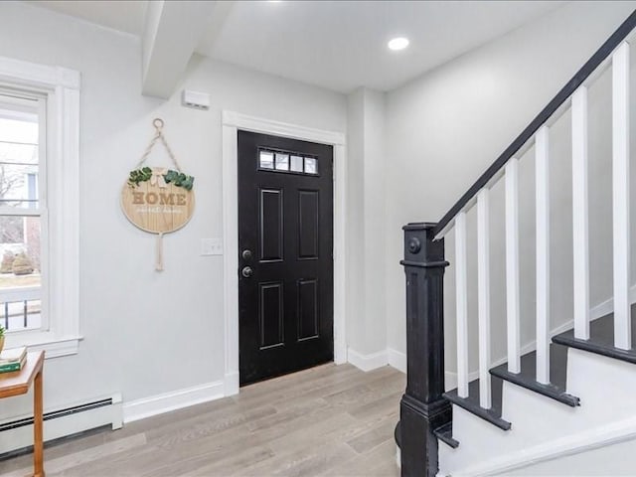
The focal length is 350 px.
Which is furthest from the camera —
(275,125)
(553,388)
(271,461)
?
(275,125)

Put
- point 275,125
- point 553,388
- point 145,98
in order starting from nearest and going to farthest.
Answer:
point 553,388 < point 145,98 < point 275,125

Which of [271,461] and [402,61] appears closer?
[271,461]

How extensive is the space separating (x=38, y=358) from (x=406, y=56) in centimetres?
298

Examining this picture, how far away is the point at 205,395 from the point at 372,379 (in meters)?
1.32

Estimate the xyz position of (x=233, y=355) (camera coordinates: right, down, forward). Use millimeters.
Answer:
(-649, 892, 2656)

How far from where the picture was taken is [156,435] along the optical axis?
211 centimetres

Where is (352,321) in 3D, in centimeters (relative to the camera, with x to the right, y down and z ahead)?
(32, 77, 322)

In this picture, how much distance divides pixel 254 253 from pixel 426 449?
5.92 feet

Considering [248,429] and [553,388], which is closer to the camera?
[553,388]

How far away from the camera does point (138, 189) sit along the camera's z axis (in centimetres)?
229

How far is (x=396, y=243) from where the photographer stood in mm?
3117

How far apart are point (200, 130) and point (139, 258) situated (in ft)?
3.28

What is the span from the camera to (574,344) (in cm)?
109

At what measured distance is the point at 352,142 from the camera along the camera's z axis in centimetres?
319

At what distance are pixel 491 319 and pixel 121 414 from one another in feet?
8.21

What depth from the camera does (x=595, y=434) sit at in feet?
3.40

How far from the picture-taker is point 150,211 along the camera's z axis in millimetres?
2334

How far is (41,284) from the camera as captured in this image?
2137mm

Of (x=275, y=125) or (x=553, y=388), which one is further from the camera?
(x=275, y=125)

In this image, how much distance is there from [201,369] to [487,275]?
208 cm

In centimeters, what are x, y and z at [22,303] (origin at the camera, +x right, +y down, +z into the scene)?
(-179, 39, 210)

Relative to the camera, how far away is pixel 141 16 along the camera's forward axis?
6.85 feet
